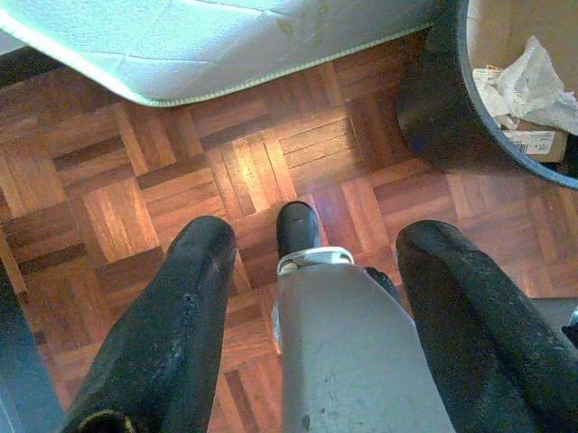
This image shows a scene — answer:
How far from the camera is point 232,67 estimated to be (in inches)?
19.05

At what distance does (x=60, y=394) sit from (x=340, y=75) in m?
0.742

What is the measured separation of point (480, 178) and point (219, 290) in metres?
0.644

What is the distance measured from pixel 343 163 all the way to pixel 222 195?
8.35 inches

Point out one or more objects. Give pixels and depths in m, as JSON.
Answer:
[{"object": "parquet floor", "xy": [127, 199], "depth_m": 0.626}]

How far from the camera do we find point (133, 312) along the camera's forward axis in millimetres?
64

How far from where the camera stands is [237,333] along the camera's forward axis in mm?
645

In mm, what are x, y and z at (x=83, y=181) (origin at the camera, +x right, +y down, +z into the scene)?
(-354, -60, 624)

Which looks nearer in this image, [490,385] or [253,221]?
[490,385]

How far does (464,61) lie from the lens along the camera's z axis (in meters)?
0.318

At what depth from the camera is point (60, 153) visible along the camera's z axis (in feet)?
2.033

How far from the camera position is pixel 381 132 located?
0.615 metres

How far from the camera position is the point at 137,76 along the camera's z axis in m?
0.418

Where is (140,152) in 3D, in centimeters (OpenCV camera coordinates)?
(-25.4, -11.0, 61.8)

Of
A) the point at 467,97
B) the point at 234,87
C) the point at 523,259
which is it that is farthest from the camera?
the point at 523,259

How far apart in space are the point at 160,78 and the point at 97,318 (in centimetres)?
43.9

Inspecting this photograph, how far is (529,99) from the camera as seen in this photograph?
1.470ft

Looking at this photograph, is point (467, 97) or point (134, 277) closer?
point (467, 97)
